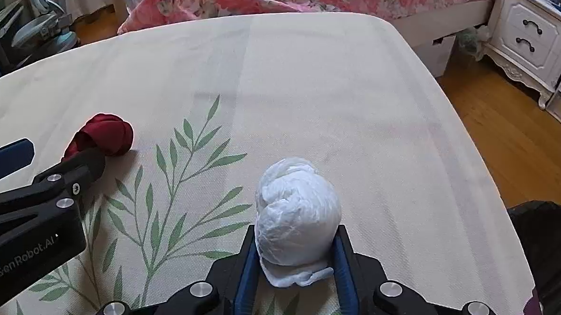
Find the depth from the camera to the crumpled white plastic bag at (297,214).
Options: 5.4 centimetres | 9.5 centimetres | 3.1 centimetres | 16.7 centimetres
9.5 centimetres
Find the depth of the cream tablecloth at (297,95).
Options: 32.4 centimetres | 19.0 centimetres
19.0 centimetres
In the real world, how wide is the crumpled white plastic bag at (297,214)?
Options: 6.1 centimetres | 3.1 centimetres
3.1 centimetres
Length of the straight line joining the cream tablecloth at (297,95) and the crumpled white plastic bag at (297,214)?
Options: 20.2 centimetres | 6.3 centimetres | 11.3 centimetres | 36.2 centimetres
11.3 centimetres
